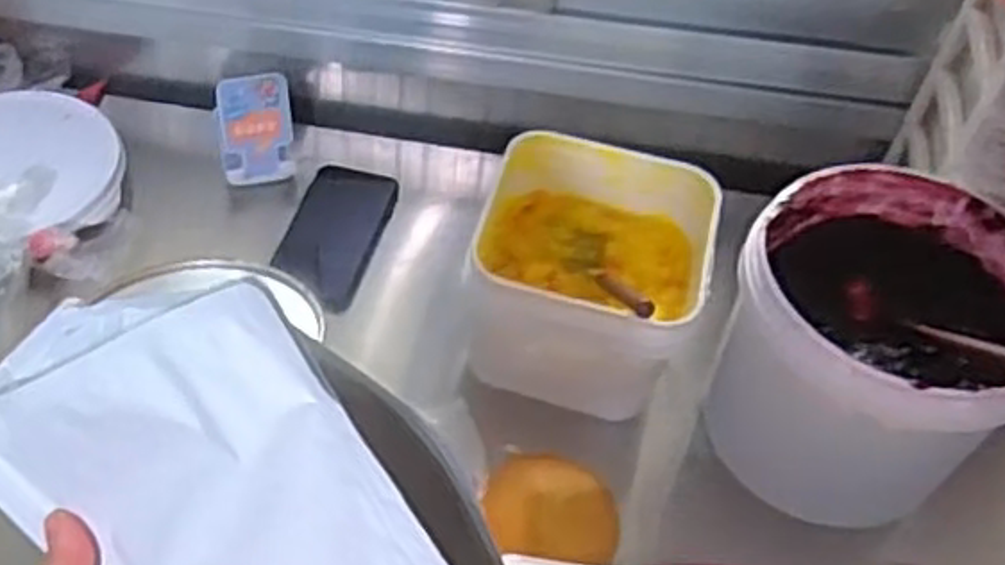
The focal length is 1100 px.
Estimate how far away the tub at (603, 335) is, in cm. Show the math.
Edge pixels: (627, 148), (555, 407)
True size parallel to the image plane ≈ 21.1 cm
Apparent size = √((627 − 555)² + (407 − 148)²) = 269 px
Depth = focal length × true size / apparent size = 1100 × 21.1 / 269 = 86.3 cm
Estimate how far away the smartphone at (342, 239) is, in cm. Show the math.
Edge pixels: (390, 176), (326, 312)
True size parallel to the image plane ≈ 13.2 cm
Apparent size = √((390 − 326)² + (312 − 176)²) = 150 px
Depth = focal length × true size / apparent size = 1100 × 13.2 / 150 = 96.8 cm
